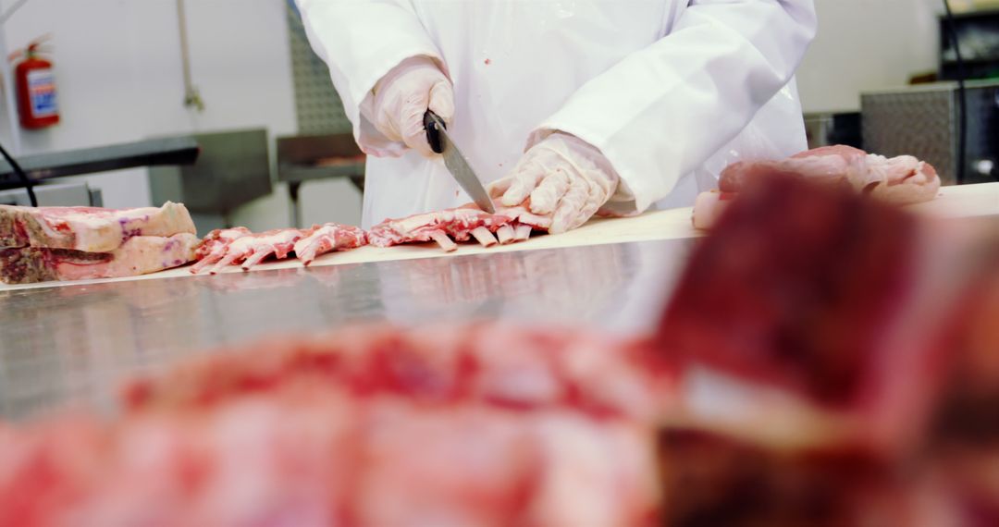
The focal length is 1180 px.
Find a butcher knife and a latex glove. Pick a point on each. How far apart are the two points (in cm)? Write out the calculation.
Butcher knife: pixel (456, 161), depth ≈ 166.7 cm
Latex glove: pixel (560, 180), depth ≈ 156.2 cm
Offset in the image plane ≈ 14.6 cm
Depth offset = 166.7 - 156.2 = 10.5 cm
Total distance = √(offset in the image plane² + depth offset²) = √(14.6² + 10.5²) = 18.0 cm
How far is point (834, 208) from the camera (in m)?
0.674
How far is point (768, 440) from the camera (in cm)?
67.9
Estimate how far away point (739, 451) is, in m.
0.680
